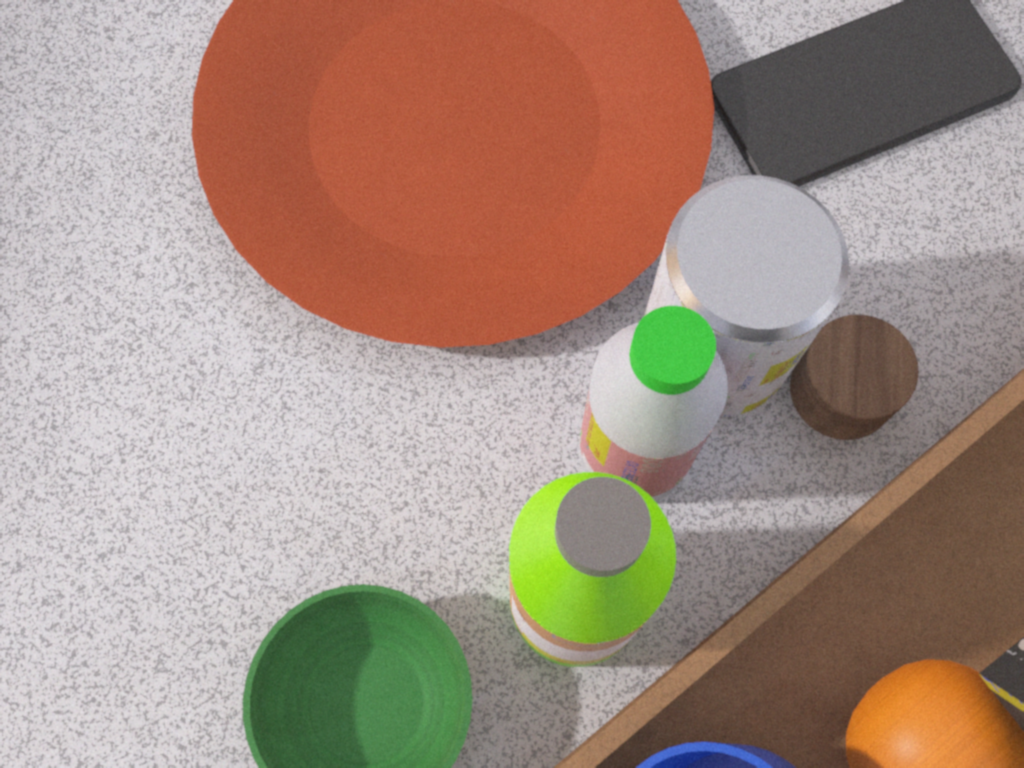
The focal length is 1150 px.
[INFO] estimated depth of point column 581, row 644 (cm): 42.5
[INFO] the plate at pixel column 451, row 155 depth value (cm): 59.6
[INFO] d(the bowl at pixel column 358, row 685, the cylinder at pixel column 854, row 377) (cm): 26.3
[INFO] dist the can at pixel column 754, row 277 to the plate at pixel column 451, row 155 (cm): 20.2
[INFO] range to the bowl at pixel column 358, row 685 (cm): 51.1
